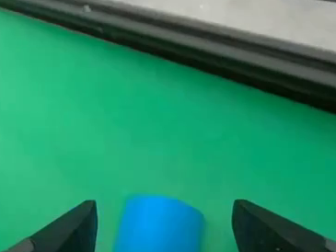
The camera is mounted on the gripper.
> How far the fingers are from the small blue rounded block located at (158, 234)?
The fingertips are 0.013 meters from the small blue rounded block located at (158, 234).
